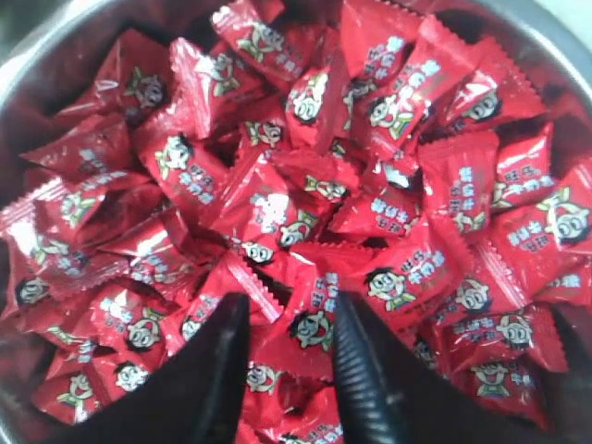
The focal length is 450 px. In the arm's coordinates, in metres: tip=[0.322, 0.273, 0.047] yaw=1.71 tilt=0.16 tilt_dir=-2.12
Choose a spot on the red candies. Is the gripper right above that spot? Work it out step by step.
Red candies: pixel (277, 213)
Going straight down, the gripper lands at: (301, 284)
Offset right in the picture ≈ -0.009 m
Offset up in the picture ≈ 0.020 m
Picture right, in the arm's axes = (cos(yaw), sin(yaw)) = (cos(1.71), sin(1.71)) = (-0.139, 0.990)
Picture up, in the arm's axes = (-sin(yaw), cos(yaw)) = (-0.990, -0.139)
Move = offset right × picture right + offset up × picture up = -0.009 × (-0.139, 0.990) + 0.020 × (-0.990, -0.139) = (-0.019, -0.012) m
Target = tip + move = (0.322, 0.273) + (-0.019, -0.012) = (0.303, 0.261) m
Distance to move = √((-0.019)² + (-0.012)²) = 0.022 m
Lined up (within 0.02 m)? 0.022 ≥ 0.02, so no
